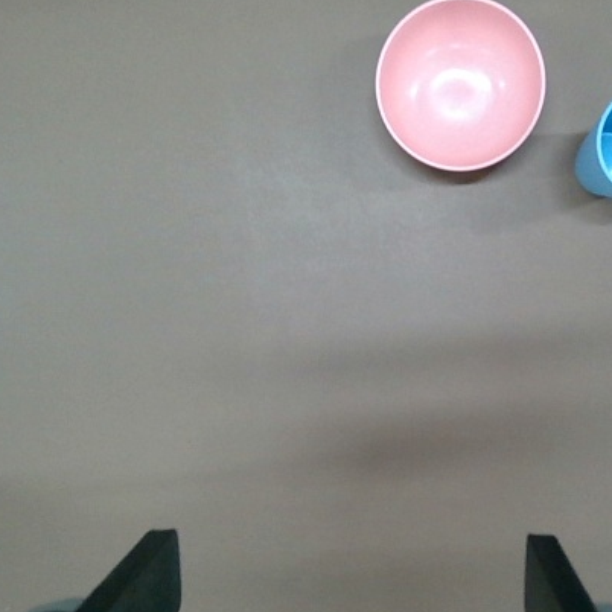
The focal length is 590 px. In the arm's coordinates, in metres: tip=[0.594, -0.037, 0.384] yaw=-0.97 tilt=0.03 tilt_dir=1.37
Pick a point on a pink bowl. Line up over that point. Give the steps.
Pink bowl: at (462, 67)
Where the gripper would land: (390, 358)
Error right in the image ≈ 0.066 m
Error up in the image ≈ 0.253 m
Image right, in the arm's axes = (cos(yaw), sin(yaw)) = (cos(-0.97), sin(-0.97)) = (0.565, -0.825)
Image up, in the arm's axes = (-sin(yaw), cos(yaw)) = (0.825, 0.565)
Move = error right * image right + error up * image up = 0.066 * (0.565, -0.825) + 0.253 * (0.825, 0.565) = (0.246, 0.088) m
Goal = tip + move = (0.594, -0.037) + (0.246, 0.088) = (0.840, 0.051) m
Distance to move = sqrt(0.246^2 + 0.088^2) = 0.261 m
Lined up before the move (within 0.02 m)? 0.261 >= 0.02, so no
